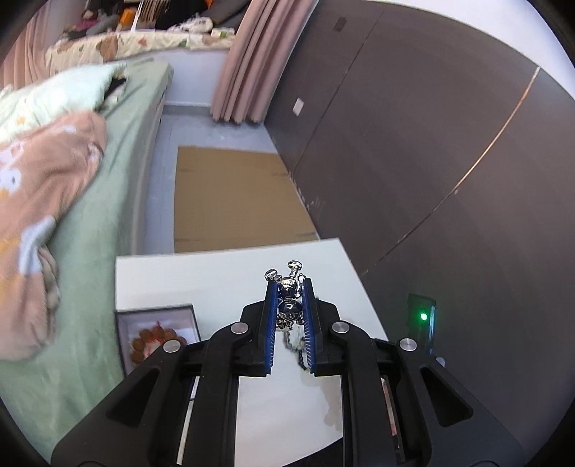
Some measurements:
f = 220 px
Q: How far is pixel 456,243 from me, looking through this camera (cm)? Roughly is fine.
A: 53 cm or so.
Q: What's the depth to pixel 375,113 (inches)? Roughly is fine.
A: Looks like 30 in.
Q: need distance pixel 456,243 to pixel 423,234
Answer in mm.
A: Straight line: 125 mm.
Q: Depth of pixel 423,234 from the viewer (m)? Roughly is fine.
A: Its depth is about 0.64 m.
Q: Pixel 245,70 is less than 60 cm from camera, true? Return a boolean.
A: False
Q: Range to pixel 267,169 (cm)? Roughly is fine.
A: It's roughly 134 cm from the lens.
